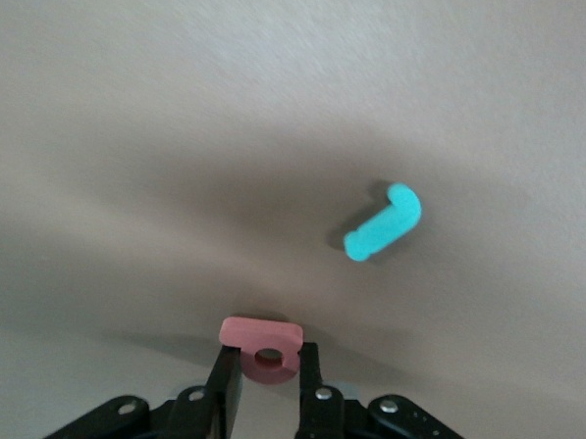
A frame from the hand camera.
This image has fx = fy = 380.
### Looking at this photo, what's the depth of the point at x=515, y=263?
about 14.9 centimeters

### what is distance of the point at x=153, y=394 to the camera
about 17.3 centimeters

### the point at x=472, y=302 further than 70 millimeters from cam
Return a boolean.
true

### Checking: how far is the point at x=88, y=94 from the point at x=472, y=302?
about 16.8 centimeters

